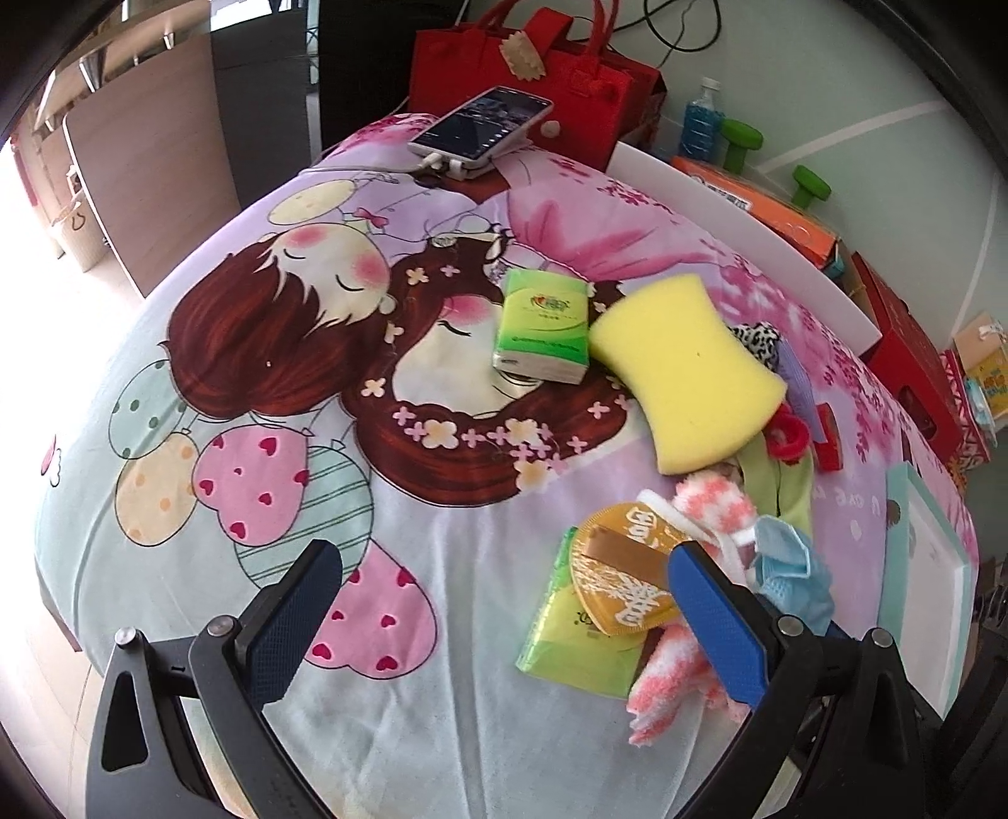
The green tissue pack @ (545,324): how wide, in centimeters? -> Around 4.7cm, I'd say.
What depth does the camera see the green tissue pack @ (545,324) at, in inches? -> The depth is 7.7in.
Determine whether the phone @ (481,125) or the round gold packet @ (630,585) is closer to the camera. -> The nearer one is the round gold packet.
